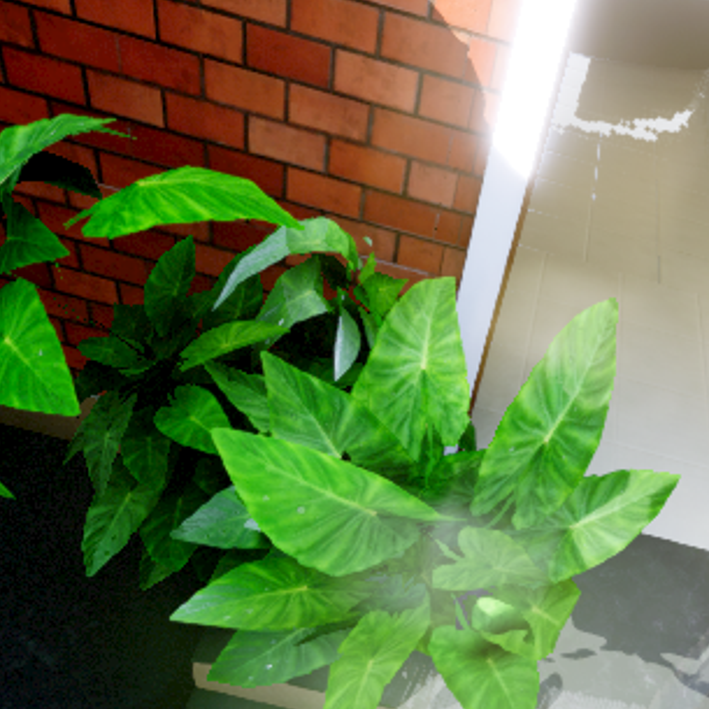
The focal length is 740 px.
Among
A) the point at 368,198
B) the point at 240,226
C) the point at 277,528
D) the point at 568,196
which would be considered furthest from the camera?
the point at 568,196

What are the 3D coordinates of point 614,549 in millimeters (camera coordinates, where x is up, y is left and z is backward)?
(-358, -475, -1269)

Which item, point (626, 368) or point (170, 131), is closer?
point (170, 131)

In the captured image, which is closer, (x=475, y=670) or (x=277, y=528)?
(x=277, y=528)

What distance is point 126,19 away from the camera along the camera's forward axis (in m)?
2.31

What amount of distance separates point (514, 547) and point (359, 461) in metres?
0.28

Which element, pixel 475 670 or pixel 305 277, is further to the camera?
pixel 305 277

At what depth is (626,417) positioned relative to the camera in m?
3.52

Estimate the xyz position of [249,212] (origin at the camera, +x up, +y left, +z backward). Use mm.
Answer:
(272, 190, -1582)

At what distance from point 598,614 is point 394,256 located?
1.54 m

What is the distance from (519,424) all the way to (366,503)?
265mm

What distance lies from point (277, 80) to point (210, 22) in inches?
8.4

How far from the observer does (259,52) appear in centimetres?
224

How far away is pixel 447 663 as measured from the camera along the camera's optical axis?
130 centimetres

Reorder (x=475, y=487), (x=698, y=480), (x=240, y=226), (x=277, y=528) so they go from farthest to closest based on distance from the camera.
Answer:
(x=698, y=480) > (x=240, y=226) > (x=475, y=487) > (x=277, y=528)

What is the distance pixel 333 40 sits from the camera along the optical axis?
2.15 m

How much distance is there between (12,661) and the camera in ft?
9.23

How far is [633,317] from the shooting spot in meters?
4.19

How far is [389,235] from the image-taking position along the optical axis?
246 centimetres

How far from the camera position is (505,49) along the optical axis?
6.59 feet

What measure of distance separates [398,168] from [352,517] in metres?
1.53

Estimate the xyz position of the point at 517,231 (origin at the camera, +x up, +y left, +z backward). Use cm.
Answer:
(41, -56, -249)

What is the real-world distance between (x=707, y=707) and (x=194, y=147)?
255 centimetres
